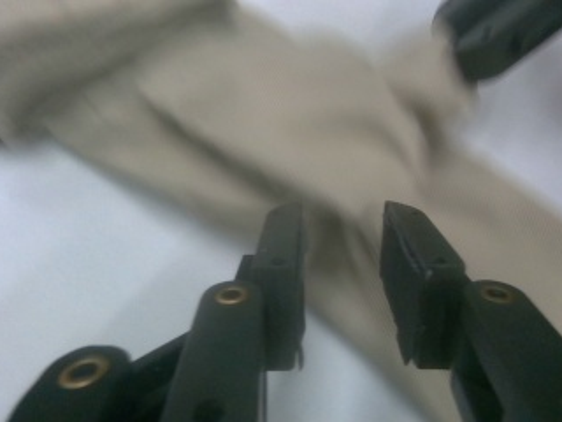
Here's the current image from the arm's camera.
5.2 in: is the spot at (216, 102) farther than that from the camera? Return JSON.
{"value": true}
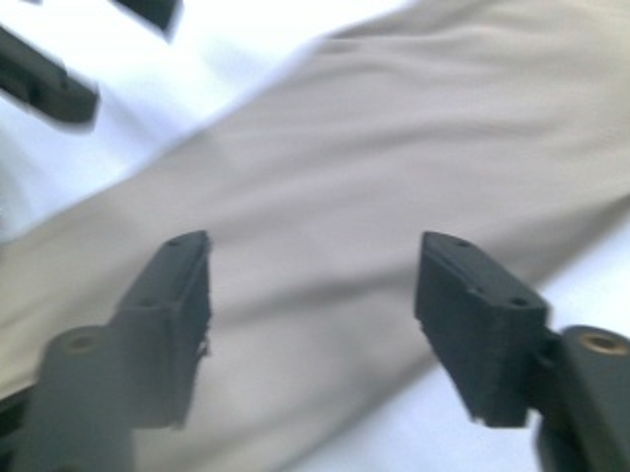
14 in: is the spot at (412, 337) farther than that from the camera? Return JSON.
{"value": false}
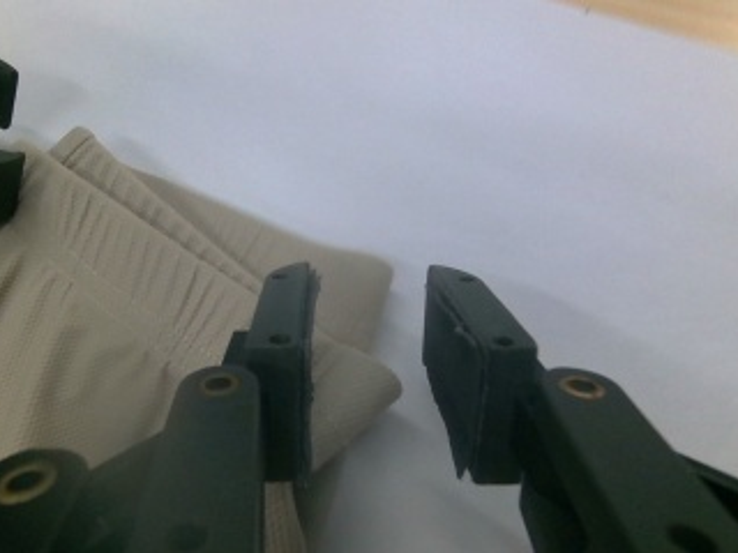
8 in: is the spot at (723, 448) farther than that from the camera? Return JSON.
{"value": false}
